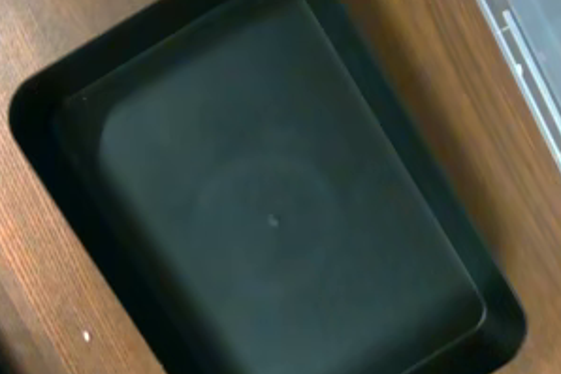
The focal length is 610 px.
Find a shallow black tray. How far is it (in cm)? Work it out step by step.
Pixel: (221, 143)
Endpoints: (126, 307), (413, 131)
Apparent size = √((413 − 126)² + (307 − 131)²) = 337 px
Actual size ≈ 19.6 cm
Depth = focal length × actual size ÷ apparent size = 610 × 19.6 ÷ 337 = 35.5 cm
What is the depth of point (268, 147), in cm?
36.6
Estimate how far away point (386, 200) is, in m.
0.373
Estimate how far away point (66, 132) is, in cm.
35.8
